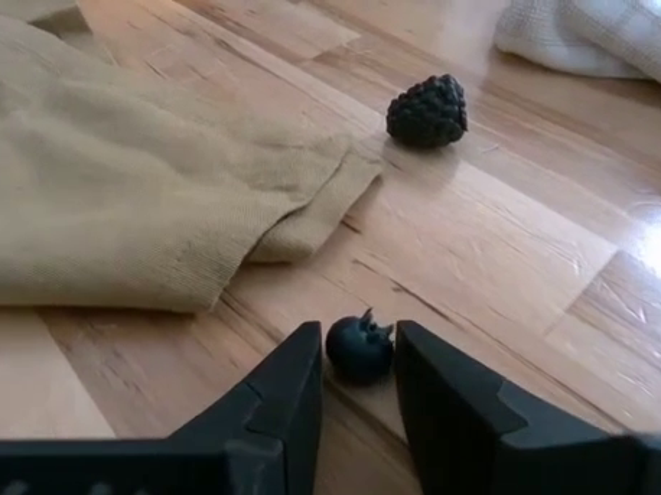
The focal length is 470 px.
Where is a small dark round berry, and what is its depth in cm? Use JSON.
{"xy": [357, 347], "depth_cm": 10.4}
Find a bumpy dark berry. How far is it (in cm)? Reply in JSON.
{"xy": [427, 111], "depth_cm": 15.3}
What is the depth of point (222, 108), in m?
0.175
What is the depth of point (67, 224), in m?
0.130
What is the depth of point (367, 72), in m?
0.199
